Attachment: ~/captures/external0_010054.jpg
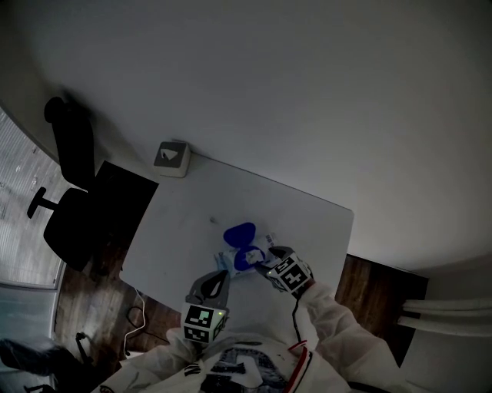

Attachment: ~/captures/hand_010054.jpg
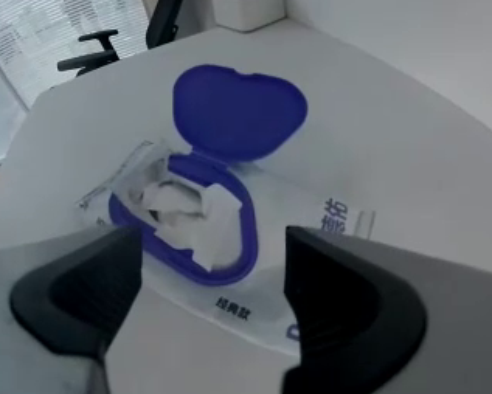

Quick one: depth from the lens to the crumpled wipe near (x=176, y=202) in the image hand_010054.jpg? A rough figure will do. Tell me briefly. About 16cm.
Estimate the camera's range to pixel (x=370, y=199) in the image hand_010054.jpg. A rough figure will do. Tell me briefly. Roughly 19cm.
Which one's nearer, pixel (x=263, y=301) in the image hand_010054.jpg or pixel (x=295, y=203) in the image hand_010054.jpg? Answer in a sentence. The closer one is pixel (x=263, y=301) in the image hand_010054.jpg.
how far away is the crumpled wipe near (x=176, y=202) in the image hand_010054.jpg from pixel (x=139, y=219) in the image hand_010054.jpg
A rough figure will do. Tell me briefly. Approximately 3cm.
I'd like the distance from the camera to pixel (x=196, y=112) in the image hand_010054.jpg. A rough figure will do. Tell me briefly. 17cm, roughly.
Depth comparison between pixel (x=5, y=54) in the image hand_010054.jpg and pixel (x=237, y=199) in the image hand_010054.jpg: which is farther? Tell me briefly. Pixel (x=5, y=54) in the image hand_010054.jpg.
